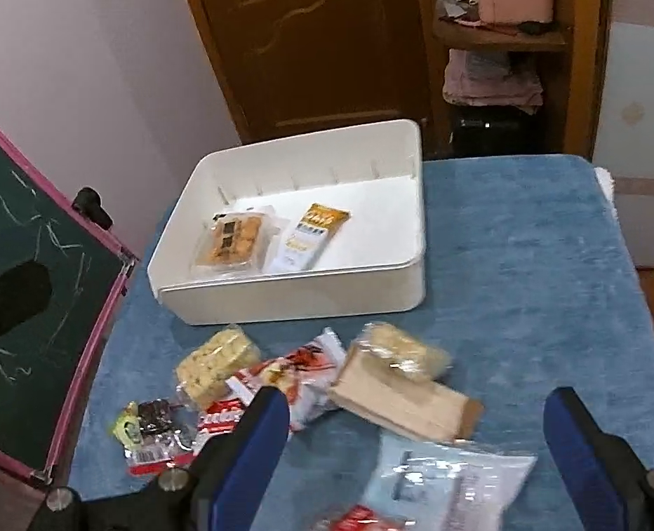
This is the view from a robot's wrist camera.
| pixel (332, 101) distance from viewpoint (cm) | 162 |
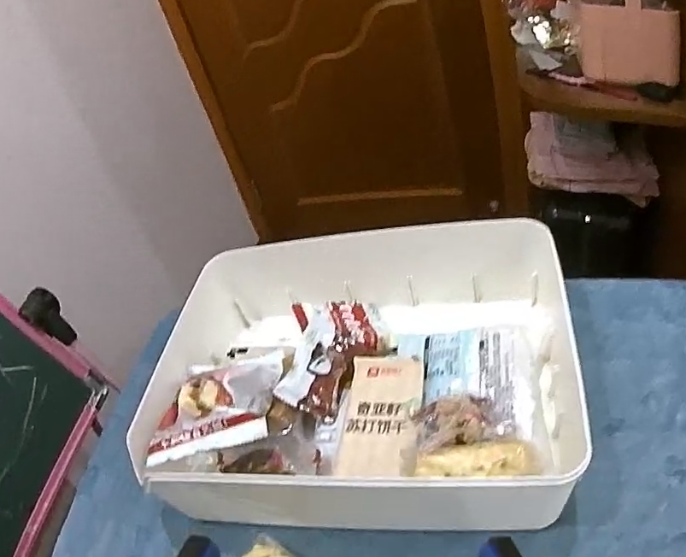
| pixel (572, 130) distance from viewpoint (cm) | 108 |
